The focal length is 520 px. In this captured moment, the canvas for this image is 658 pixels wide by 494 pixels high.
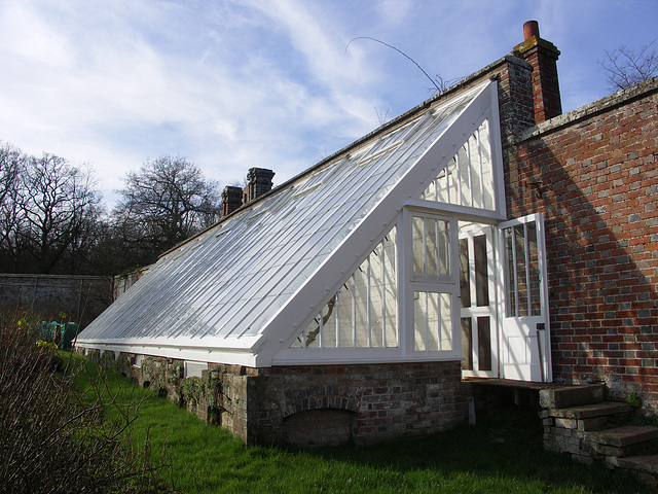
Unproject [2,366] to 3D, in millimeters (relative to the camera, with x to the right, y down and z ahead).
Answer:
(-2252, 826, 3580)

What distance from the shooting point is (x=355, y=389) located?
19.3 feet

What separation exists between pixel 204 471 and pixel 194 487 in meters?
0.34

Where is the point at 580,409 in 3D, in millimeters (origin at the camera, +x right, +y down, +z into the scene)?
(2575, 1659, 5316)

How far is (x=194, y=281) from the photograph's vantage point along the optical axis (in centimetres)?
1134

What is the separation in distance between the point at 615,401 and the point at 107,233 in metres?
34.2

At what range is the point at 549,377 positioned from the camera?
21.2ft

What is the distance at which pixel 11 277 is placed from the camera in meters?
28.4

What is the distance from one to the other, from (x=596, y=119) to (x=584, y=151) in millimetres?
397

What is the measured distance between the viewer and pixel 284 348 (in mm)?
5562

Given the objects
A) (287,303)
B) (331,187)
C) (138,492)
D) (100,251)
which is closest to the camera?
(138,492)

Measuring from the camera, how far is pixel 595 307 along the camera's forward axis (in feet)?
20.2

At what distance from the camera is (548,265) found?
6762 mm

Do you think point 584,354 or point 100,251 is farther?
point 100,251

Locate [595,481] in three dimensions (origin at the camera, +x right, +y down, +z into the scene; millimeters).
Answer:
(2350, 2060, 4570)

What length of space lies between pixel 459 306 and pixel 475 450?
71.2 inches

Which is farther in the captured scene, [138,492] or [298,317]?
[298,317]

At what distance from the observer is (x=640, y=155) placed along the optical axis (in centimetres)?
584

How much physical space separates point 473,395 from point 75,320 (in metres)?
27.7

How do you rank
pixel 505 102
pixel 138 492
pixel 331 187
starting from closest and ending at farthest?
pixel 138 492 < pixel 505 102 < pixel 331 187

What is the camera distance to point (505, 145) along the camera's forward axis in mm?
7531

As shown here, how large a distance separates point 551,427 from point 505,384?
36.1 inches

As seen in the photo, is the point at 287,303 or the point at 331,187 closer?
the point at 287,303
